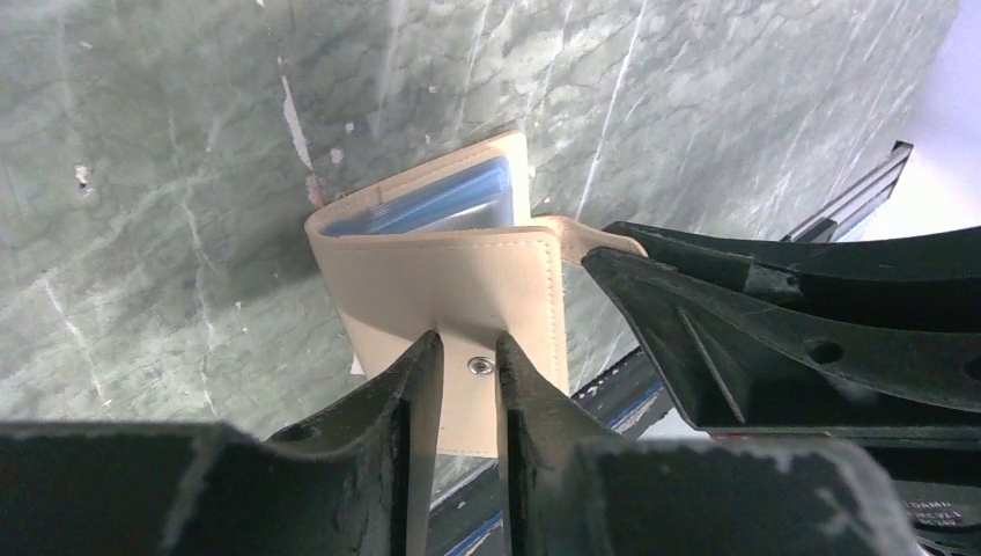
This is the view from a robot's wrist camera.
The remaining forward travel before the fingers are even with the card holder at (467,283) is 0.6 centimeters.
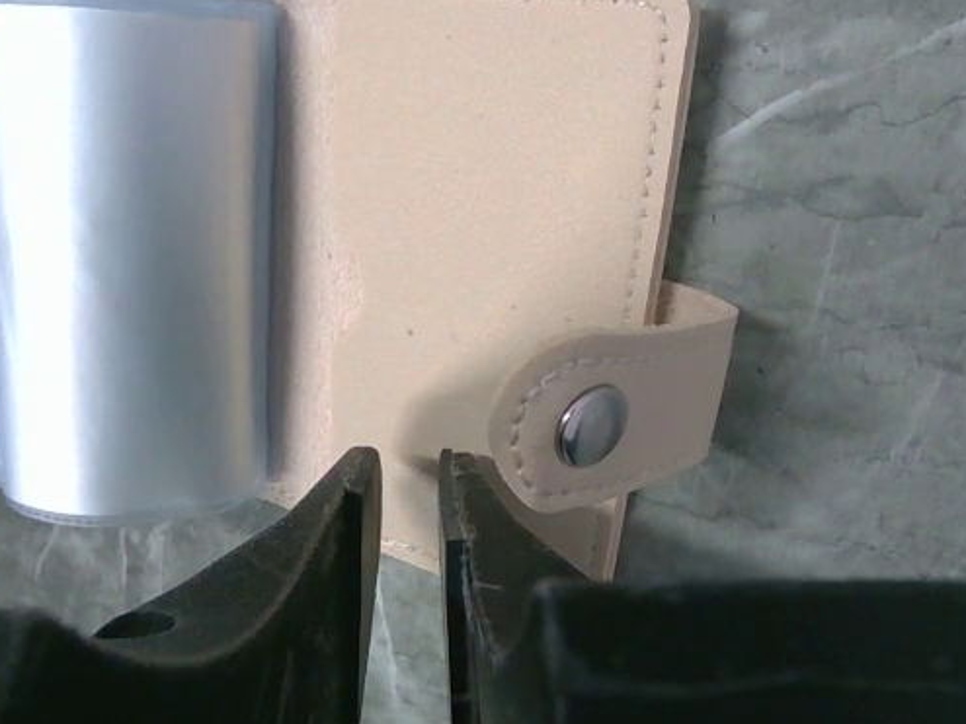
The remaining forward travel before the fingers are even with the tan card holder at (481,88) is 3.5 centimeters.
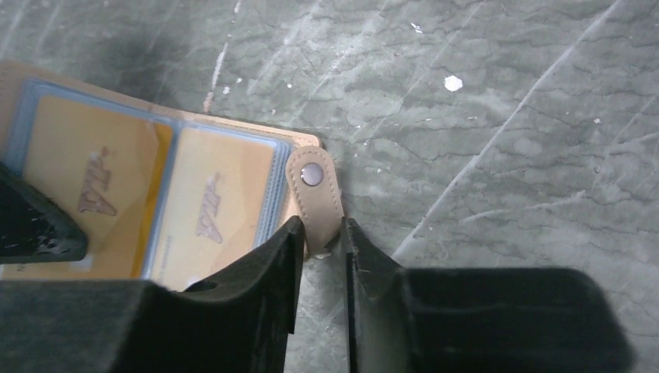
The remaining forward travel before the fingers are even with the card holder at (163,176) is 3.1 centimeters.
